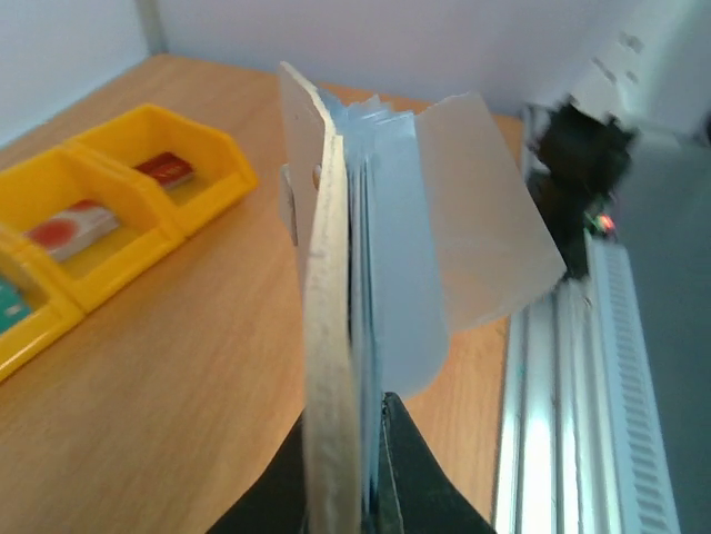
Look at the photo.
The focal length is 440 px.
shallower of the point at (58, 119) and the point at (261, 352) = the point at (261, 352)
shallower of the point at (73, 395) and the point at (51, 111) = the point at (73, 395)
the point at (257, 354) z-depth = 15.7 inches
